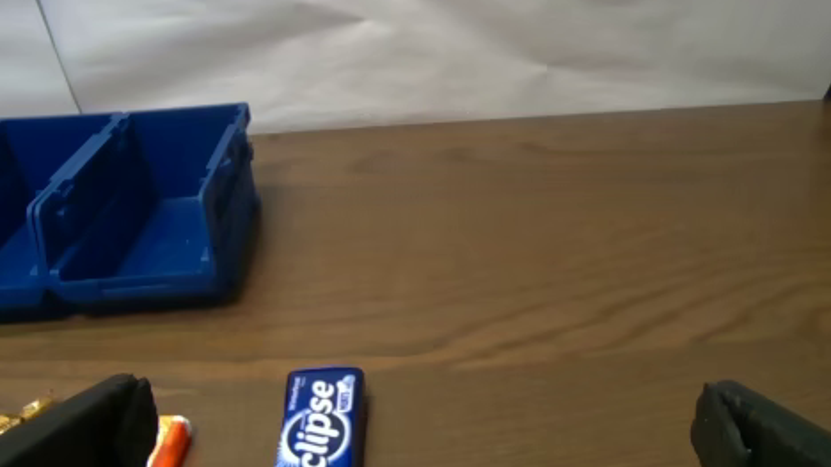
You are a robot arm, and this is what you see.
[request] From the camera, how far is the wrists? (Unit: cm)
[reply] 7.6
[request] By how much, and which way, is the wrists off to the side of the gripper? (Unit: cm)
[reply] 4.7 left
